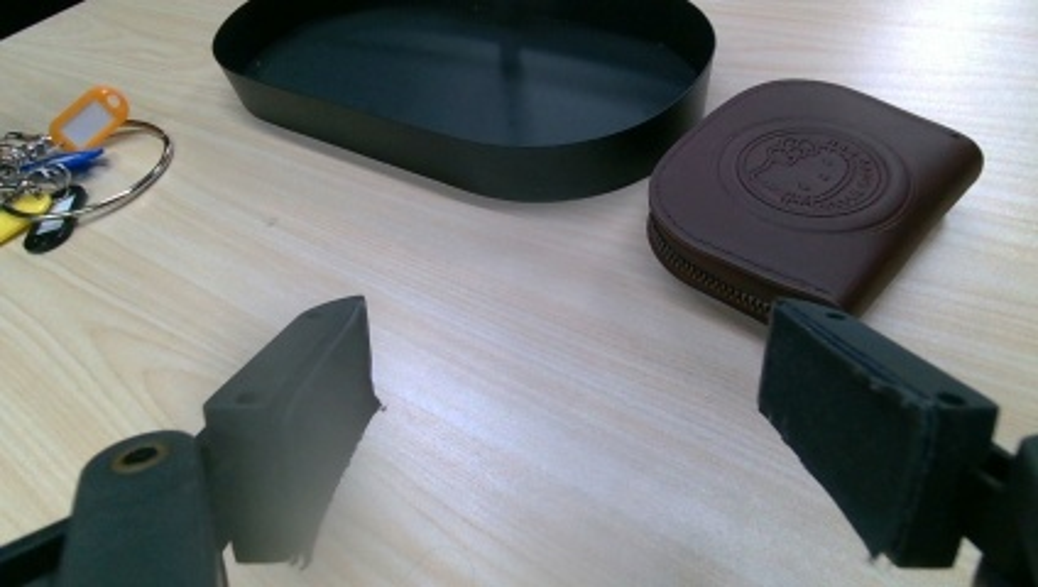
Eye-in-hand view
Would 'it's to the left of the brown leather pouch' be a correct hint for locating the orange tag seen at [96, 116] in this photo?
Yes.
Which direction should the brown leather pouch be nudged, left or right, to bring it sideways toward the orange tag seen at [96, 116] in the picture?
Left.
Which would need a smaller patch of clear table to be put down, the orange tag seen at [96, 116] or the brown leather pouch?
The orange tag.
